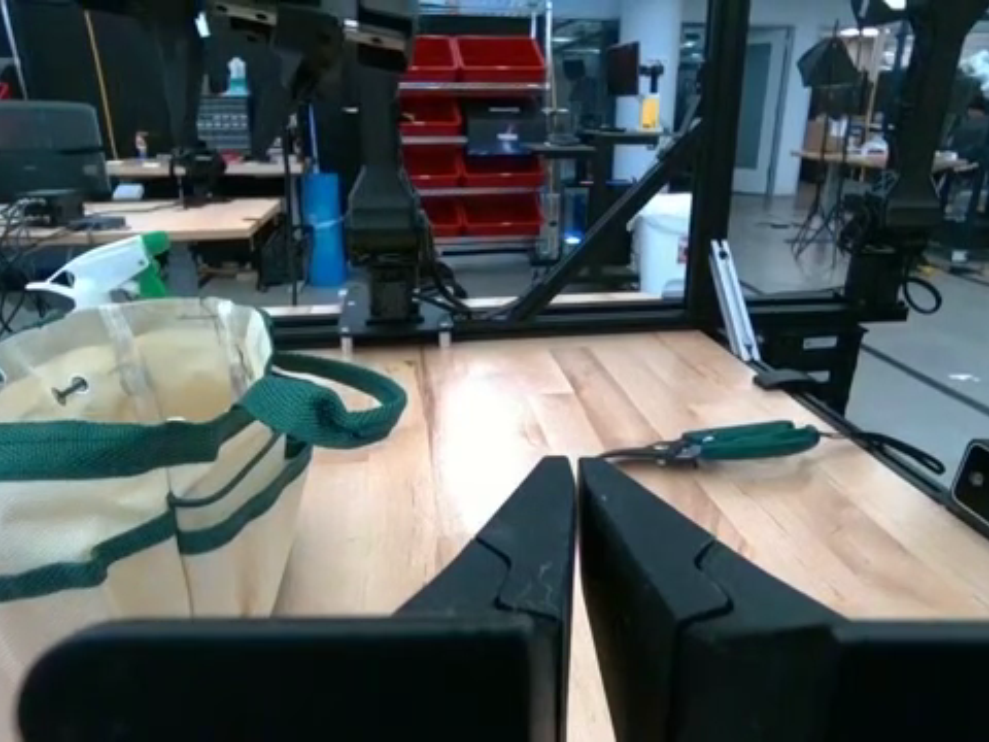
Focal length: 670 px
Q: How far are the fingers' ends from the bag at pixel 155,477?
(A) 18 centimeters
(B) 37 centimeters
(C) 78 centimeters
A: (A)
